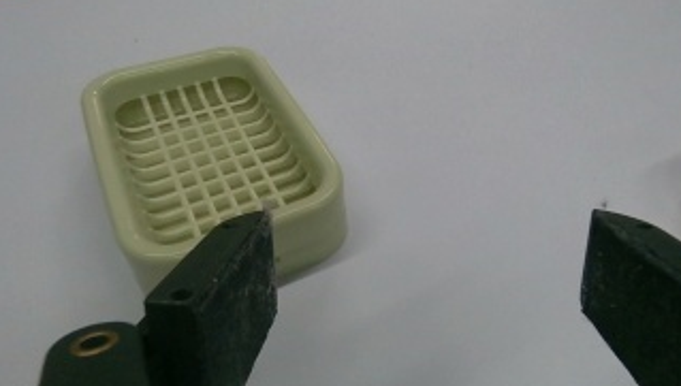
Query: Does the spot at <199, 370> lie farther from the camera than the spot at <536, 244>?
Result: No.
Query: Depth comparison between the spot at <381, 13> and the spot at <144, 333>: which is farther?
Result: spot at <381, 13>
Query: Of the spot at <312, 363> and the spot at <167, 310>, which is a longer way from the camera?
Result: spot at <312, 363>
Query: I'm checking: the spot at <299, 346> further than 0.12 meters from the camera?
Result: Yes.
